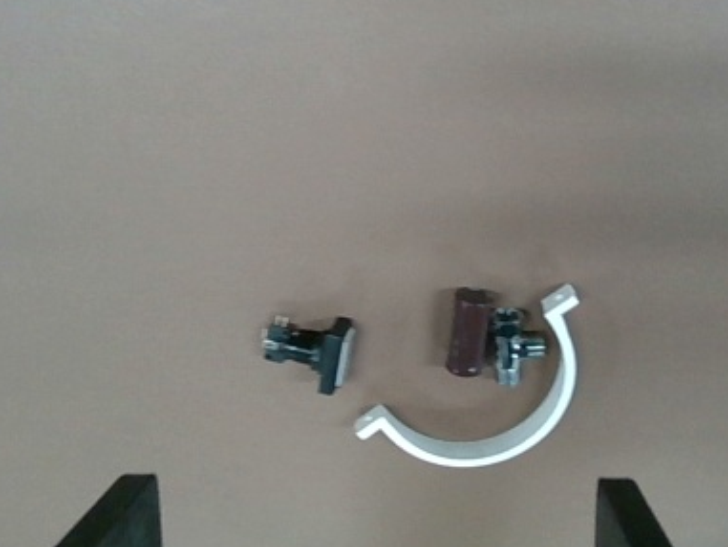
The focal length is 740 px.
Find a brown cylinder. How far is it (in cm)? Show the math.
Position in the image: (471, 303)
Edge pixels: (464, 376), (475, 289)
Size in the image = sqrt((475 - 464)**2 + (376 - 289)**2) = 88 px
Physical size ~ 6.6 cm
Distance = focal length * physical size / size in the image = 740 * 6.6 / 88 = 55.5 cm
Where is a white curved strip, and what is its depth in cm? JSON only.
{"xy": [484, 452], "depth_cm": 58.6}
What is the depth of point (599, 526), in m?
0.155
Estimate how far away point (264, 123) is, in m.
0.513
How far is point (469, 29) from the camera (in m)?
0.497
